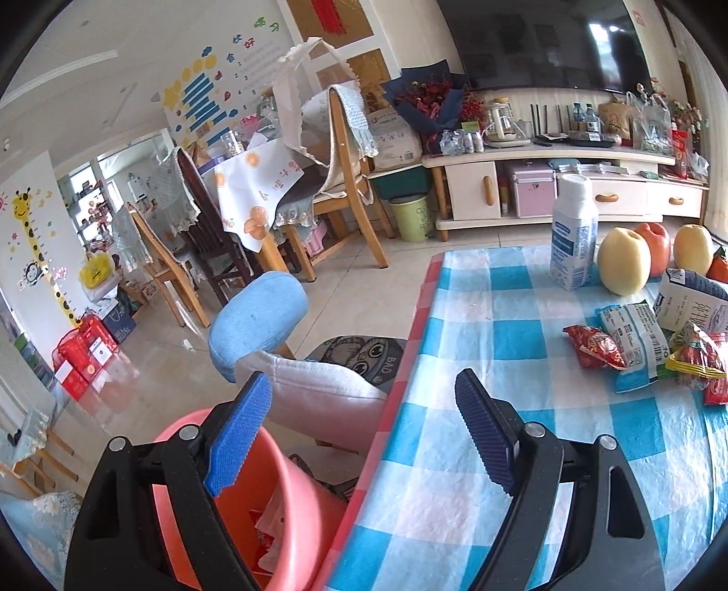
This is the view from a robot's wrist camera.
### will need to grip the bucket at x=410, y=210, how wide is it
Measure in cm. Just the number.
18.3

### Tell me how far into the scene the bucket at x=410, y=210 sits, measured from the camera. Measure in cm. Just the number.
138.6

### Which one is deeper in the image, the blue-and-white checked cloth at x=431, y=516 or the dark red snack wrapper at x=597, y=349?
dark red snack wrapper

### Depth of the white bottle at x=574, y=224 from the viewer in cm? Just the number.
22.9

